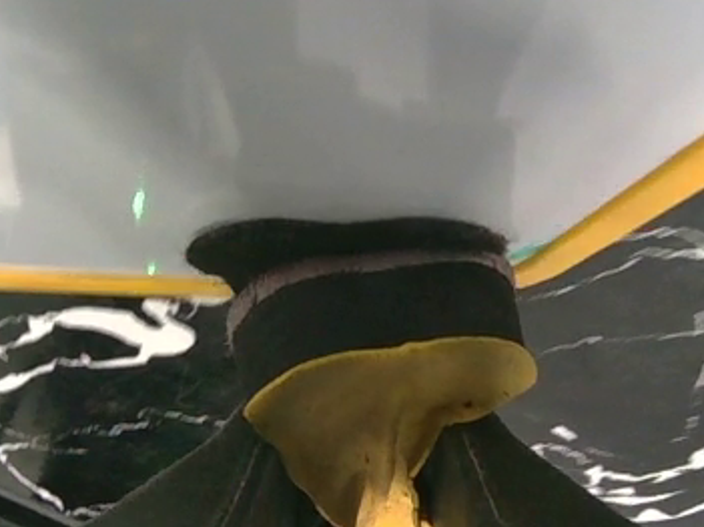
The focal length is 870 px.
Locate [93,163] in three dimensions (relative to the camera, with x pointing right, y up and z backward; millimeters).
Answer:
(-34, 13, -115)

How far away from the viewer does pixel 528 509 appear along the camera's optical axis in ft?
0.279

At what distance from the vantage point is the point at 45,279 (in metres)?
0.151

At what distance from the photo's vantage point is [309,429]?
112 millimetres

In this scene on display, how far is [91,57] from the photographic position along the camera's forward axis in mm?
99

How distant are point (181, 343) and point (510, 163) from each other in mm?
83

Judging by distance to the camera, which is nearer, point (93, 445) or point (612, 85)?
point (612, 85)

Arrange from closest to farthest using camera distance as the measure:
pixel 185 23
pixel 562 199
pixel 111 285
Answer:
pixel 185 23 → pixel 562 199 → pixel 111 285

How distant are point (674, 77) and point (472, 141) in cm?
2.4

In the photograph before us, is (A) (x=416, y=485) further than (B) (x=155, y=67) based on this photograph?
Yes

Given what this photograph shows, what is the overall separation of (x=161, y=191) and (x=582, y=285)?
0.217 feet

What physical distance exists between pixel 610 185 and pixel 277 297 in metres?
0.046

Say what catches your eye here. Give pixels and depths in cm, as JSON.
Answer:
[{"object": "yellow-and-black eraser", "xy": [376, 359], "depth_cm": 10.7}]

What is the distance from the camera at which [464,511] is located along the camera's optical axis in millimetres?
97

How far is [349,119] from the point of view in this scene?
0.341ft

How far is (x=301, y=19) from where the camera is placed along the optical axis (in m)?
0.092

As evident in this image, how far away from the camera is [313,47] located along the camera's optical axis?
95mm

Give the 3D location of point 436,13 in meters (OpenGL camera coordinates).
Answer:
(0.009, 0.026, -0.090)
